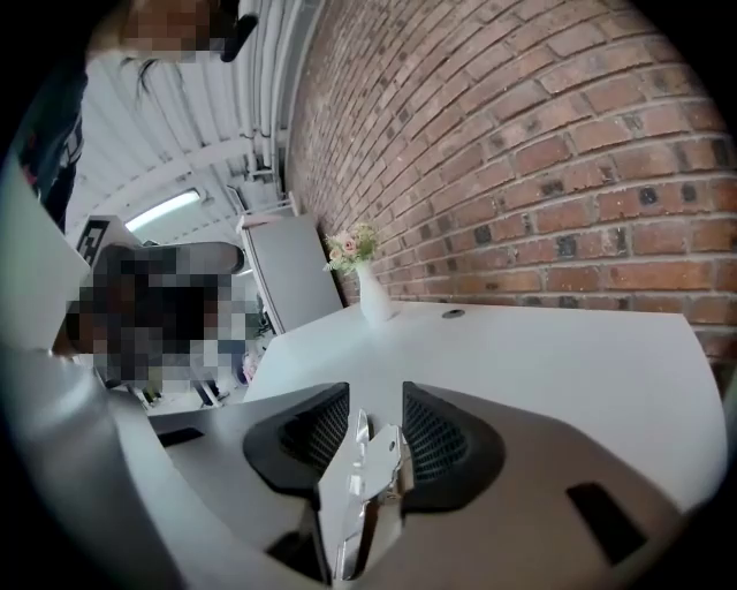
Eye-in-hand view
Compute the depth of point (469,234) in camera coordinates. Answer in cm. Number only.
40.5
Depth of point (495,309) from the viewer, in cm? Number only.
37.7
In this picture, how far from the camera is point (221,401), in cm? Number only.
169.0
